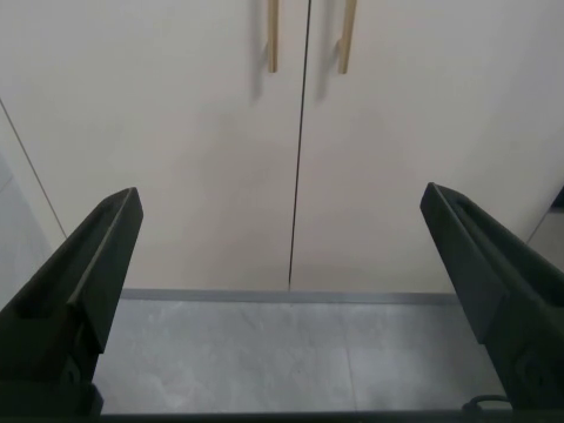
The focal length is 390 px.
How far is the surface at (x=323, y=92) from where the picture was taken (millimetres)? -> 489 millimetres
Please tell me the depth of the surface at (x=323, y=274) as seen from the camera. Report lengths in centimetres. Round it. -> 75 centimetres
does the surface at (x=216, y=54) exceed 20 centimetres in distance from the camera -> Yes
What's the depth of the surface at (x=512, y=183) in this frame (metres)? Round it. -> 0.60 metres
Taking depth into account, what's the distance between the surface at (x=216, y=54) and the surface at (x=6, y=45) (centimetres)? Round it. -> 26 centimetres
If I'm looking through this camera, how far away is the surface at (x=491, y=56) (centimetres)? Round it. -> 47 centimetres
